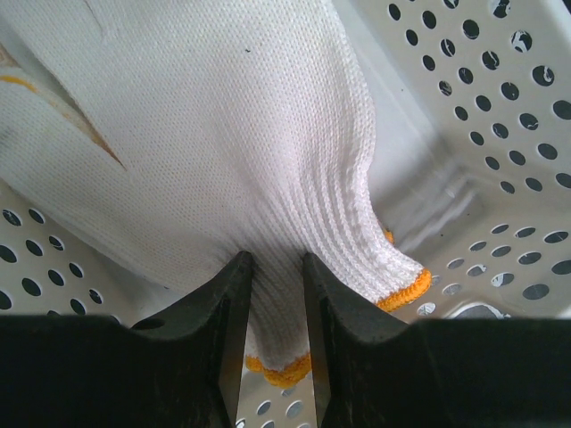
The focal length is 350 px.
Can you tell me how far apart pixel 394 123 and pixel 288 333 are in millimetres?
124

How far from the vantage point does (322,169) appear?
133 millimetres

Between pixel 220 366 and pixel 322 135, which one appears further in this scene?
pixel 322 135

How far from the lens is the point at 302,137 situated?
0.132 meters

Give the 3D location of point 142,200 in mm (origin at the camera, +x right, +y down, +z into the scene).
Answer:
(-54, -7, 139)

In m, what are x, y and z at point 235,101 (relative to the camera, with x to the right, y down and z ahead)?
(-0.016, -0.043, 0.131)

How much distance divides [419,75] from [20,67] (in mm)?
180

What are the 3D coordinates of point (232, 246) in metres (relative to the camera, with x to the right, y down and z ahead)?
(-0.018, 0.012, 0.139)

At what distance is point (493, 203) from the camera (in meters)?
0.184

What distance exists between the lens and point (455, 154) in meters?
0.191

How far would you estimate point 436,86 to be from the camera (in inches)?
6.93

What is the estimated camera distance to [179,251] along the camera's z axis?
0.467ft

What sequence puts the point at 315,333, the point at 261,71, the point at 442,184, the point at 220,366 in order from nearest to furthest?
the point at 220,366, the point at 315,333, the point at 261,71, the point at 442,184

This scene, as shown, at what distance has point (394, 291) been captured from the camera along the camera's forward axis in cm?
13.9

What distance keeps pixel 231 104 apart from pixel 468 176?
138 millimetres

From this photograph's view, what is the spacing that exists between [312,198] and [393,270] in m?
0.043

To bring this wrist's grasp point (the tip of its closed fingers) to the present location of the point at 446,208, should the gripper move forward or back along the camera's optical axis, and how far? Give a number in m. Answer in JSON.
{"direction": "forward", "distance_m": 0.043}

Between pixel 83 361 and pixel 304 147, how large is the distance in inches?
4.42

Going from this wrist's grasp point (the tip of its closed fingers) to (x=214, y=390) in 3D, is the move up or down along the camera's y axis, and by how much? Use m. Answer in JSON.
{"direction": "down", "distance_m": 0.017}

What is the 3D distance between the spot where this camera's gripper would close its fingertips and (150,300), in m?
0.074

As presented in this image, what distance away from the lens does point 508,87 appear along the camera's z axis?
14.3 centimetres

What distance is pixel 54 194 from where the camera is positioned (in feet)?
0.433

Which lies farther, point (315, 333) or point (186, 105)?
point (186, 105)

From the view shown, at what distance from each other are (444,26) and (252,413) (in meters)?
0.204

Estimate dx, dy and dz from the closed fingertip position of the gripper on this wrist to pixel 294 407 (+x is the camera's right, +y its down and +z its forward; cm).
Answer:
(0.9, 7.8, 2.7)

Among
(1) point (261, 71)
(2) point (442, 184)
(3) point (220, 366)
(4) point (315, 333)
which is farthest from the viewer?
(2) point (442, 184)

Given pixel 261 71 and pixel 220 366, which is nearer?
pixel 220 366
